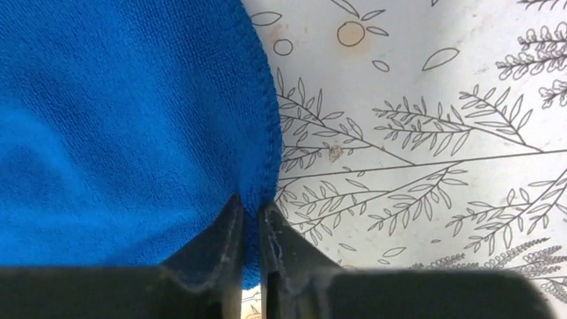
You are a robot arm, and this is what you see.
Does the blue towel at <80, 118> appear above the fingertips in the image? yes
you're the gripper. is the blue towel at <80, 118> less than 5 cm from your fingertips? no
